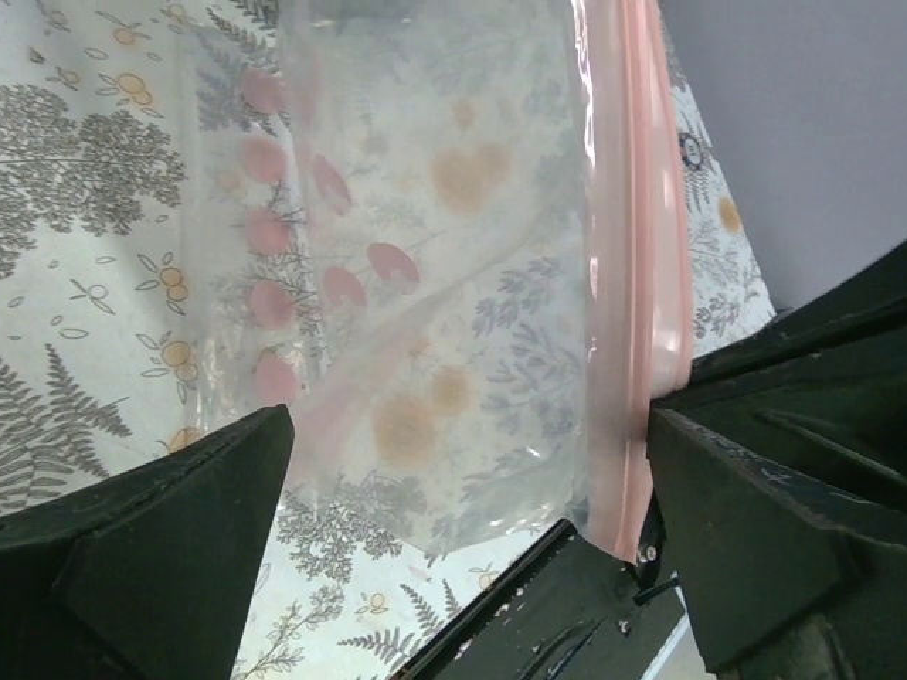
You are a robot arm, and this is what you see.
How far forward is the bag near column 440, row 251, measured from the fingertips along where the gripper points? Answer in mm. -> 216 mm.
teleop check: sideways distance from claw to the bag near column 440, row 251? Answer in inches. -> Left: 0.8 in.
